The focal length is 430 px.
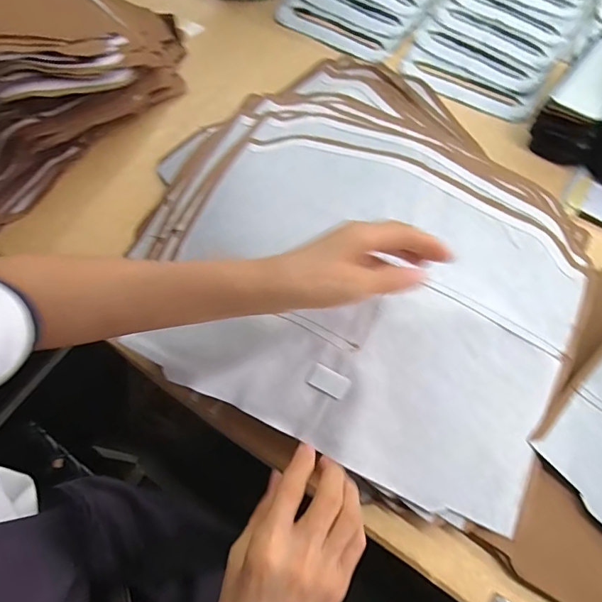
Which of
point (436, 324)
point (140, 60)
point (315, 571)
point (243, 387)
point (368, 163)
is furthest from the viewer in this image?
point (140, 60)

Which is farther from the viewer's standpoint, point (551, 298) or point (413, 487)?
point (551, 298)

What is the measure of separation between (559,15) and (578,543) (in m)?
0.768

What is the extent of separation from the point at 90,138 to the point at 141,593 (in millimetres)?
525

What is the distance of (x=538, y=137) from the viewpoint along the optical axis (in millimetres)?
572

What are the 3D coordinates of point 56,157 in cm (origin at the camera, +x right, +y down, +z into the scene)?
(-31.0, -18.2, 54.5)

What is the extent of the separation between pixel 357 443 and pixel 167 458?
1.674ft

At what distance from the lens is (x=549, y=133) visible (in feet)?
1.848

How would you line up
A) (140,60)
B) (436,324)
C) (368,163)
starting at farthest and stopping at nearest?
(140,60) → (368,163) → (436,324)

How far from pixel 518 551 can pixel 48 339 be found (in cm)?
42.2

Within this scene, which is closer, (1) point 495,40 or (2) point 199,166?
(2) point 199,166

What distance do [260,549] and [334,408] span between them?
129mm

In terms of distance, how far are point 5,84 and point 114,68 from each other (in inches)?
5.14

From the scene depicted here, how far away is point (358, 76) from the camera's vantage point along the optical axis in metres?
0.601

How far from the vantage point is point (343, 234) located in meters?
0.299

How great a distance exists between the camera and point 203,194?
1.548 feet

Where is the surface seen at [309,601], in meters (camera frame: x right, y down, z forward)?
(0.005, 0.188, 0.273)

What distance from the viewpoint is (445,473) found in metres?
0.382

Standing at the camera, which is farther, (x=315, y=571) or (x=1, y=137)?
(x=1, y=137)

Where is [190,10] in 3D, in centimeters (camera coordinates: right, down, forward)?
(-19.7, -51.8, 76.3)

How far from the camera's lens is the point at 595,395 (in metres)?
0.420

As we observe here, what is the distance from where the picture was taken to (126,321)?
0.317m

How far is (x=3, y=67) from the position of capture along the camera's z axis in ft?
1.526
